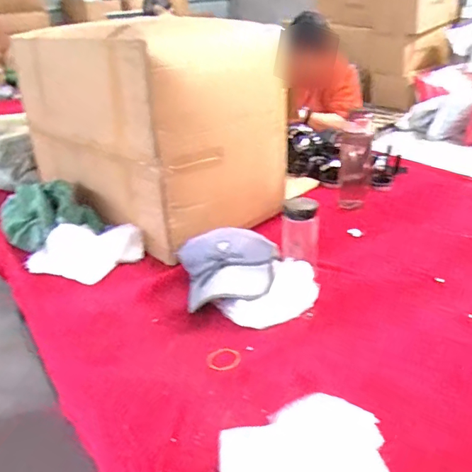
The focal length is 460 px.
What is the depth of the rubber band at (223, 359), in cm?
74.2
